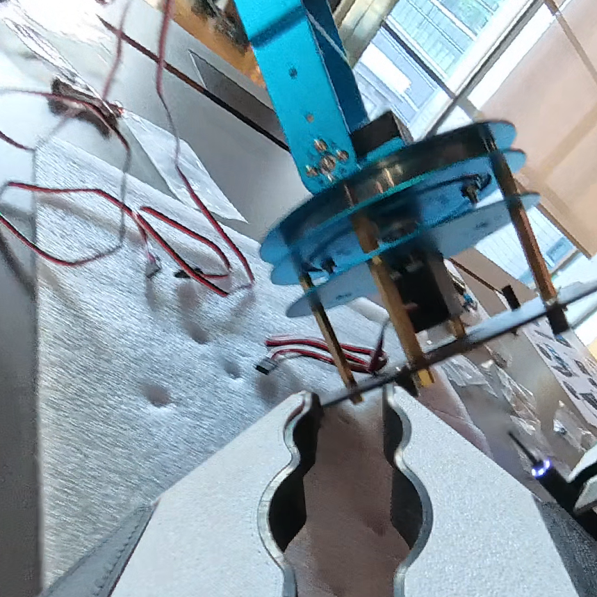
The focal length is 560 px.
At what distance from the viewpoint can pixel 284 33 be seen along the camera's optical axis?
9.23 inches

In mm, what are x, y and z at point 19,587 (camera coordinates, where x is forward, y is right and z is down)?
(139, -72, 76)

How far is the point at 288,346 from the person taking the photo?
1.050 ft

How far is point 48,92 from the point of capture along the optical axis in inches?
15.17

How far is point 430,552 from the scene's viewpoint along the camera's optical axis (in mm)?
76

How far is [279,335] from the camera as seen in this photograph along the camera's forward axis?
32.9 cm

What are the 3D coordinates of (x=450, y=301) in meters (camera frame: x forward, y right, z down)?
(0.240, 0.066, 0.004)

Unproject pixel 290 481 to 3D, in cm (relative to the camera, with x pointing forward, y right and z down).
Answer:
(9.7, -0.1, 3.4)

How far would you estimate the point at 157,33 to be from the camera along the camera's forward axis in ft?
2.164

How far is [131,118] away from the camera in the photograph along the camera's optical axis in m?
0.440

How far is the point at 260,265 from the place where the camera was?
0.386 metres

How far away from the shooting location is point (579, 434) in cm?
61.7
